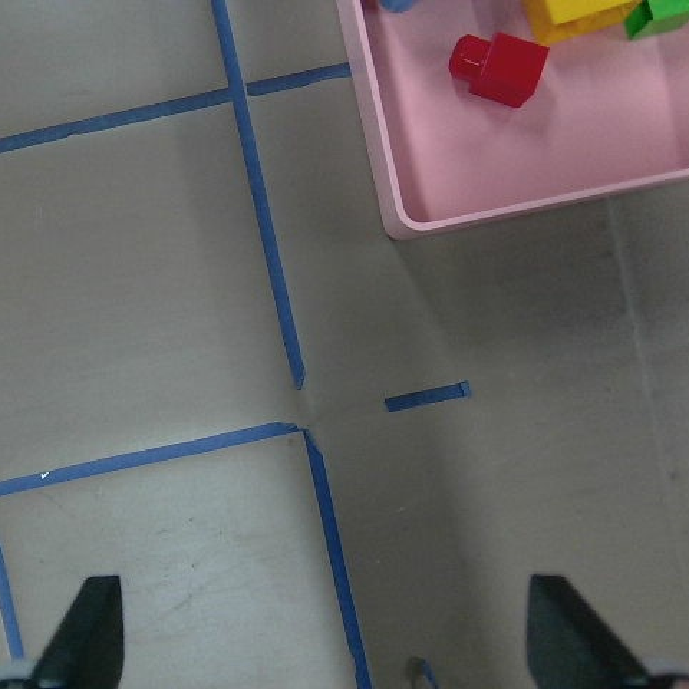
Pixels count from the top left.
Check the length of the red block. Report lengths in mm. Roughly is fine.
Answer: 59 mm
